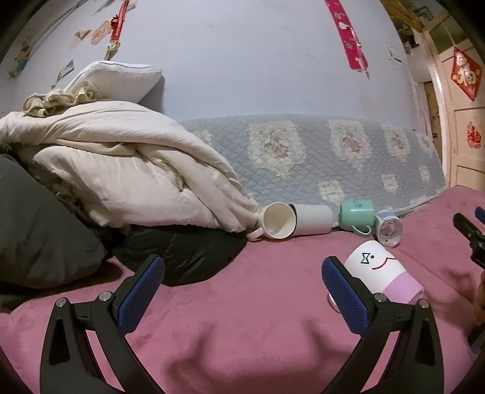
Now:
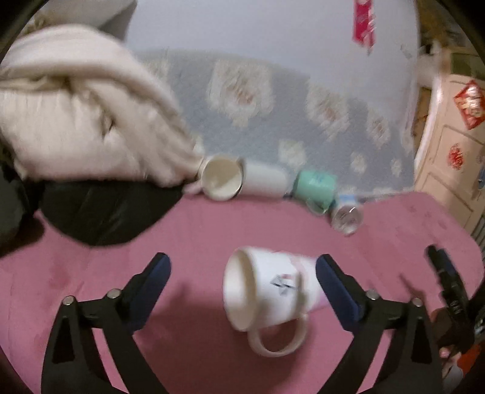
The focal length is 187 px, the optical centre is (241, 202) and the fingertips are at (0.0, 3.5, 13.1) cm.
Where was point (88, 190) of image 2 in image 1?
[174, 234]
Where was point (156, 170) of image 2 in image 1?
[225, 218]
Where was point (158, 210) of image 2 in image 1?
[232, 250]
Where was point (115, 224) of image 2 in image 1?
[197, 262]
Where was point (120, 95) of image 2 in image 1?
[188, 160]
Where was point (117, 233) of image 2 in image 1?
[198, 270]
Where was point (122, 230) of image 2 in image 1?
[202, 267]
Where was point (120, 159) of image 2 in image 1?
[198, 210]
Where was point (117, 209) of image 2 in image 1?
[198, 250]
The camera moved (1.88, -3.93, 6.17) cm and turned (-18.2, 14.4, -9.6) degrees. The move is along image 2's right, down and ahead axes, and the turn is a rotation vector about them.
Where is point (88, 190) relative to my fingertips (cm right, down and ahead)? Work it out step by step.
Same point in image 1: (174, 234)
Lens distortion: too large to triangulate
Estimated depth ≈ 16.6 cm
Right of the camera ≈ -18.1 cm
Down from the camera ≈ -1.4 cm
From the fingertips = (right, down, depth) − fingertips = (-18.1, -1.4, 16.6) − (0.0, 3.5, 13.1) = (-18.1, -4.9, 3.5) cm
Between the fingers? no
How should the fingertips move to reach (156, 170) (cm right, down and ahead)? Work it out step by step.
Same point in image 1: (225, 218)
Lens distortion: too large to triangulate
Estimated depth ≈ 25.9 cm
Right of the camera ≈ -12.9 cm
Down from the camera ≈ -4.9 cm
From the fingertips = (right, down, depth) − fingertips = (-12.9, -4.9, 25.9) − (0.0, 3.5, 13.1) = (-12.9, -8.4, 12.8) cm
Between the fingers? no
